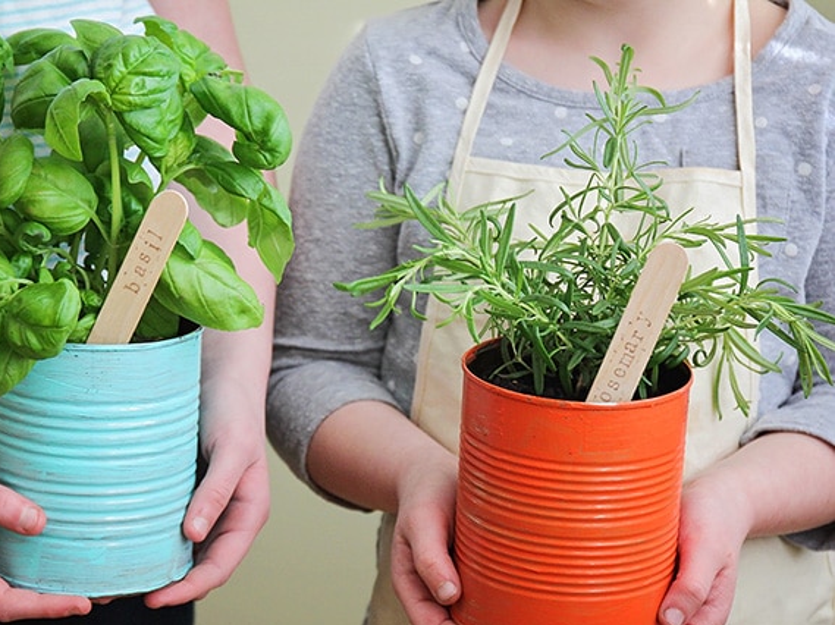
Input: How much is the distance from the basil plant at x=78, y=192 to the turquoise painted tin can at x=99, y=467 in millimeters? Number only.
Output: 127
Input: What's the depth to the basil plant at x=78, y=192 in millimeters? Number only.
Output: 952
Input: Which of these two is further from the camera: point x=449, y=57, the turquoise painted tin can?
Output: point x=449, y=57
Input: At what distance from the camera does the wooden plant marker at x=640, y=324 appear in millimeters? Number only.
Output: 930
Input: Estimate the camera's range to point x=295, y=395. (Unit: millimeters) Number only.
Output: 1240
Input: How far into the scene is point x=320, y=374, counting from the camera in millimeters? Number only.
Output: 1242
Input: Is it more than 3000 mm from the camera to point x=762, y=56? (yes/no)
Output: No.
